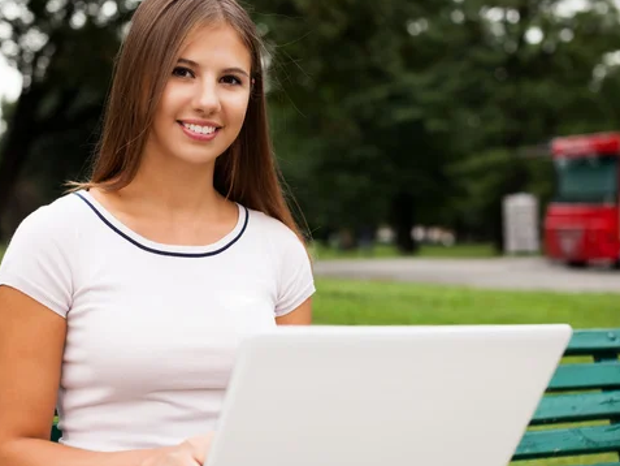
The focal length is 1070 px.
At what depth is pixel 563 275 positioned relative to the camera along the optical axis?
19964mm

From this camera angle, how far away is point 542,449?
2.79 meters

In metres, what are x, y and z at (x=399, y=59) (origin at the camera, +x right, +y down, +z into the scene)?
(1.92, -3.71, 22.93)

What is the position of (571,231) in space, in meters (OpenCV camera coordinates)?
(5.42, -0.04, 22.28)

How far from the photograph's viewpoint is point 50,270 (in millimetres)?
1911

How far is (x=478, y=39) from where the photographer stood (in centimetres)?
3450

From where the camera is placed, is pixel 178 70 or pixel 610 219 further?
pixel 610 219

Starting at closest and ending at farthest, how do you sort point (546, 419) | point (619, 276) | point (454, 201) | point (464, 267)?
point (546, 419), point (619, 276), point (464, 267), point (454, 201)

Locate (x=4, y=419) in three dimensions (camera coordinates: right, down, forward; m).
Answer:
(-0.51, 0.31, 1.79)

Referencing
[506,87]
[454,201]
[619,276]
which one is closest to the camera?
[619,276]

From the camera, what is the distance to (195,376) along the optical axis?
1954mm

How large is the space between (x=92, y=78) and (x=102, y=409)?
15397 millimetres

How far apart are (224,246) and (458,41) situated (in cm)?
3294

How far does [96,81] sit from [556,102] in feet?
61.3

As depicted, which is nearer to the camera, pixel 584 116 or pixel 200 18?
pixel 200 18

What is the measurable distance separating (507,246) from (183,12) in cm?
2958

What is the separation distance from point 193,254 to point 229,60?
1.25ft

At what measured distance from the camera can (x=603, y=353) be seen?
3.06 m

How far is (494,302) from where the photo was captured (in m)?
11.9

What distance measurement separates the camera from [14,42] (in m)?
18.4

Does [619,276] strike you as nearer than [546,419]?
No

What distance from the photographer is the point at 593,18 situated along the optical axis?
31468 millimetres

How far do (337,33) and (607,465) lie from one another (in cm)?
1507
